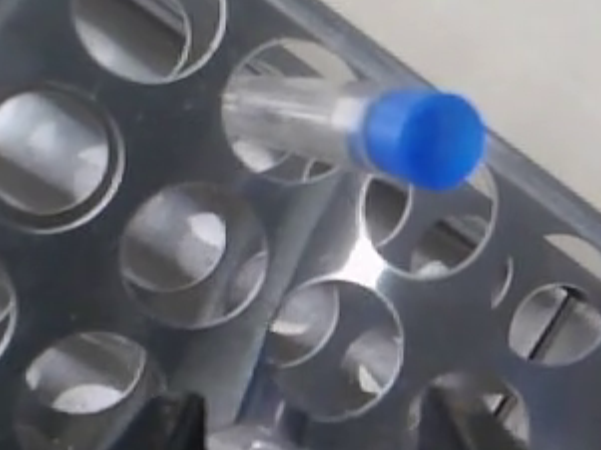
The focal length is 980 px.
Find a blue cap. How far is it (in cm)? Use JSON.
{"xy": [418, 137], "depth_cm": 11.3}
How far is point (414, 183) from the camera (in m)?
0.115
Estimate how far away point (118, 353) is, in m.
0.146
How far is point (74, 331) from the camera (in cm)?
14.2
